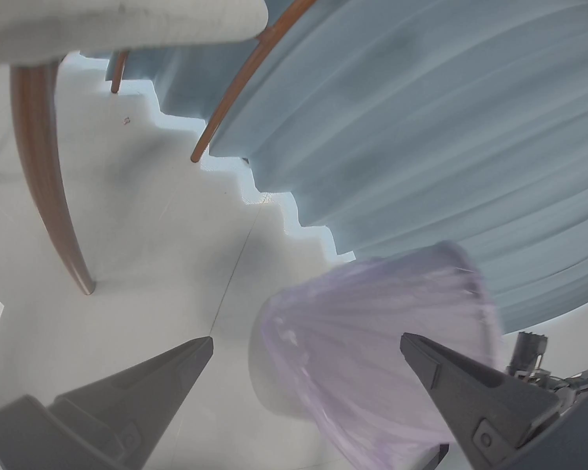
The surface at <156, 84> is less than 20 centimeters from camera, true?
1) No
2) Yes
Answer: 1)
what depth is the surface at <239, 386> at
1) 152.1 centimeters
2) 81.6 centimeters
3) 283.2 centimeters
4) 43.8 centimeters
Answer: 4)
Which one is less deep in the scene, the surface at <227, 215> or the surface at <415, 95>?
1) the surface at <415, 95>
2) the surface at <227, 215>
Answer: 1)
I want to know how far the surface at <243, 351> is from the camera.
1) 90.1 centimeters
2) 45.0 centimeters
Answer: 2)
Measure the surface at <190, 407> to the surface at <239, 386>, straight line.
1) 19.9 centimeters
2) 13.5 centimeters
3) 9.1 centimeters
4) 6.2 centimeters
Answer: 2)
